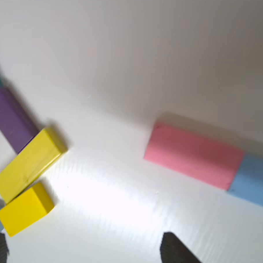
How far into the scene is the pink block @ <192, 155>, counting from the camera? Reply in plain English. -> The distance between the lens and the pink block @ <192, 155> is 0.156 meters.
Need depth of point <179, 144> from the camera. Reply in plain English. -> Measured from the camera, point <179, 144> is 0.155 meters away.
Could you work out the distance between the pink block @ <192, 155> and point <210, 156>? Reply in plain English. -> The estimated distance from point <210, 156> to the pink block @ <192, 155> is 0.012 meters.
